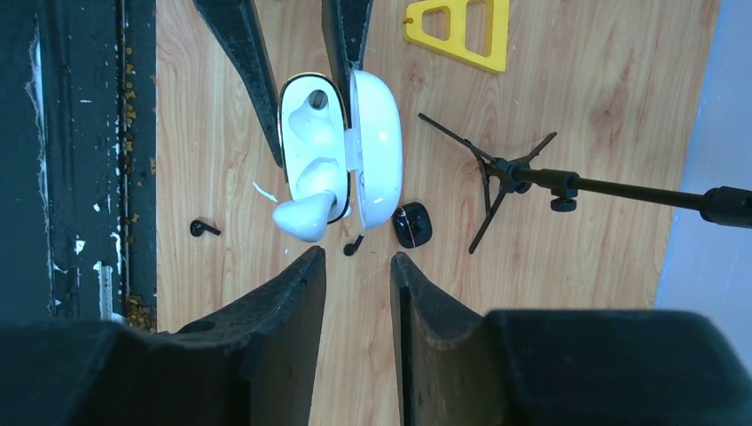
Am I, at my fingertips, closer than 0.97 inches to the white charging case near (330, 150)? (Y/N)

N

